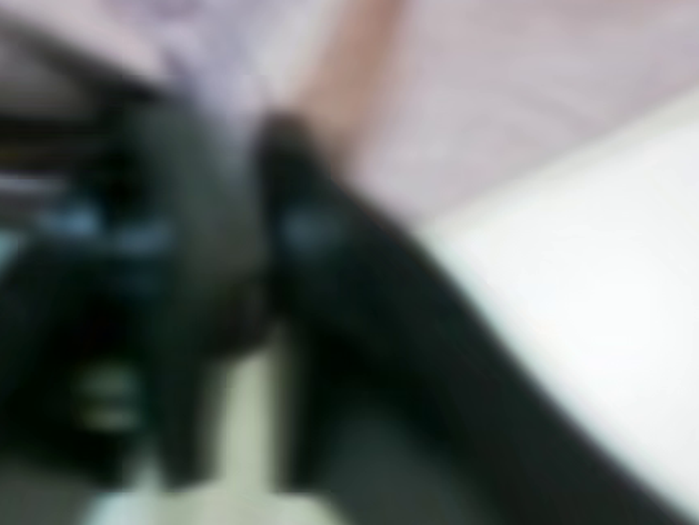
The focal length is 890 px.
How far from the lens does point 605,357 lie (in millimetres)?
131

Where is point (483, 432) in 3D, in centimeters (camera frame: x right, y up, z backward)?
(1.0, -1.3, -7.0)

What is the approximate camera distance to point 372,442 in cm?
8.2

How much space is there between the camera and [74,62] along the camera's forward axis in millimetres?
96

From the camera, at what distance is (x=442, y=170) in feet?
0.37

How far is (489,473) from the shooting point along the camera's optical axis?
0.07m

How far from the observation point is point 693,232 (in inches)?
5.15

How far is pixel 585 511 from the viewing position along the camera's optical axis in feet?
0.21

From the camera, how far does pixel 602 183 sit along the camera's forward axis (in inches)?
4.84

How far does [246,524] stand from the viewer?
0.12 m
